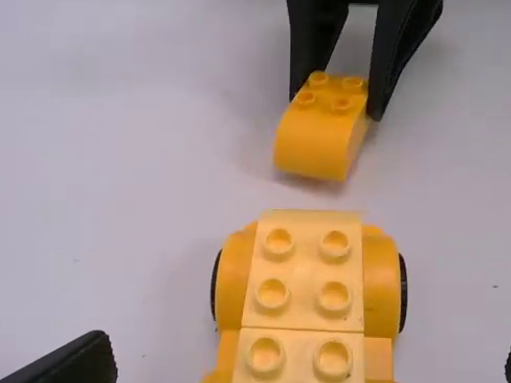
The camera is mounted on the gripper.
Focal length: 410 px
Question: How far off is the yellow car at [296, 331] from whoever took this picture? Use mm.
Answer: 103

